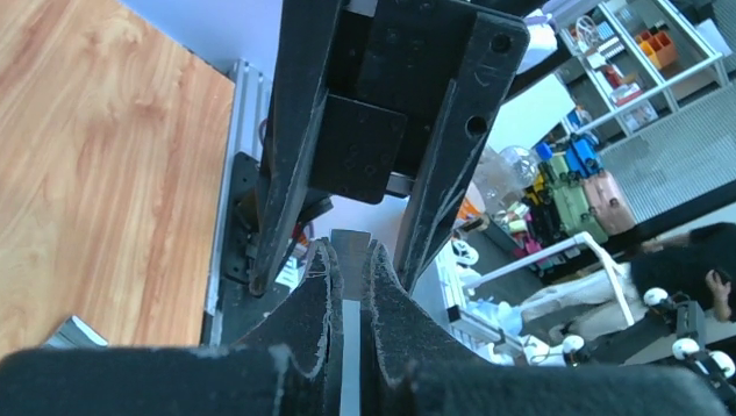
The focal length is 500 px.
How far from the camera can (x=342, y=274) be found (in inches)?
4.41

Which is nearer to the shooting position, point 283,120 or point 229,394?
point 229,394

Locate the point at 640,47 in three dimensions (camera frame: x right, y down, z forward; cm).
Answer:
(215.6, -127.9, 396.2)

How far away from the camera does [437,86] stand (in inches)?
8.36

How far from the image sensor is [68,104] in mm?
519

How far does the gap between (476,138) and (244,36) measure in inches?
27.16

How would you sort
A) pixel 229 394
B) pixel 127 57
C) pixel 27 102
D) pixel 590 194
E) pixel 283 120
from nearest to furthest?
pixel 229 394 → pixel 283 120 → pixel 27 102 → pixel 127 57 → pixel 590 194

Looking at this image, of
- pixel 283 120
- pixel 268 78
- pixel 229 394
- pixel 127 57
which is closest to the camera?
pixel 229 394

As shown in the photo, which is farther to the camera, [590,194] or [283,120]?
[590,194]

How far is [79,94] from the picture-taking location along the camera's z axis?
0.537 m

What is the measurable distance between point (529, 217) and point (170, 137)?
3.462 meters

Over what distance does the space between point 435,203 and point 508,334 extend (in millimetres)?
922

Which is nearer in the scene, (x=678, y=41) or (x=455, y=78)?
(x=455, y=78)

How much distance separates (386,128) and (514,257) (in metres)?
3.488

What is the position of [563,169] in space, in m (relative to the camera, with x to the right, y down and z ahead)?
(1.457, -0.294, 3.771)

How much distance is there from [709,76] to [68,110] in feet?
14.525

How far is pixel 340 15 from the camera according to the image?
0.189 m

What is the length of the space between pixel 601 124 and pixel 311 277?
4.415 meters

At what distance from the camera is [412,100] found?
0.711 feet

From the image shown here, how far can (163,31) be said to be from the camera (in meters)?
0.765

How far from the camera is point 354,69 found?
0.216 meters

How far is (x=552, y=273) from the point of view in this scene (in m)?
3.779

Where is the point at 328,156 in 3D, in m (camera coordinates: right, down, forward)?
(-0.018, -0.024, 0.231)
